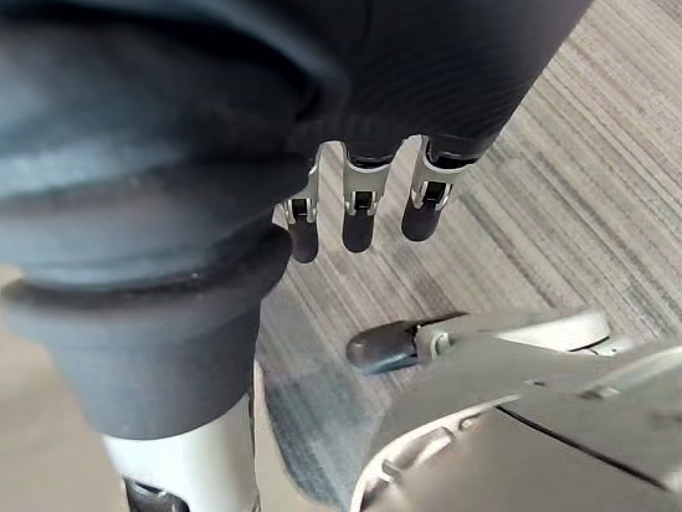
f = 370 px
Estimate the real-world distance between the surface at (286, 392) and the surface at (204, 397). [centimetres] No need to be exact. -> 53 centimetres or so.
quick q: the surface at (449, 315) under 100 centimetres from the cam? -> yes
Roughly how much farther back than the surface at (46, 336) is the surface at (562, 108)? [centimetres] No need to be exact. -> 52 centimetres, approximately.
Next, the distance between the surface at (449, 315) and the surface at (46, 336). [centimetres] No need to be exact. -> About 54 centimetres.
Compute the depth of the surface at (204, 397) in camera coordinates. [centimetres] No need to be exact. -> It's roughly 6 centimetres from the lens.
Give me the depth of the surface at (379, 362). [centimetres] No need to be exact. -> 54 centimetres.
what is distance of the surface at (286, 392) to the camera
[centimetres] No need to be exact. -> Roughly 56 centimetres.
